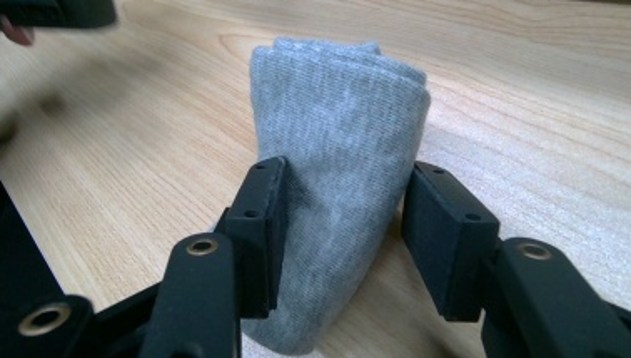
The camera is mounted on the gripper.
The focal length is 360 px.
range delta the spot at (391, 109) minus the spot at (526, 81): -4.1 cm
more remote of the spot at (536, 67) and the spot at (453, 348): the spot at (536, 67)
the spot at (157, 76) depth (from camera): 20.6 cm
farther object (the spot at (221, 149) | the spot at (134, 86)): the spot at (134, 86)
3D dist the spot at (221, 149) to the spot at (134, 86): 9.1 cm
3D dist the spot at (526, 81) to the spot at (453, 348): 9.2 cm
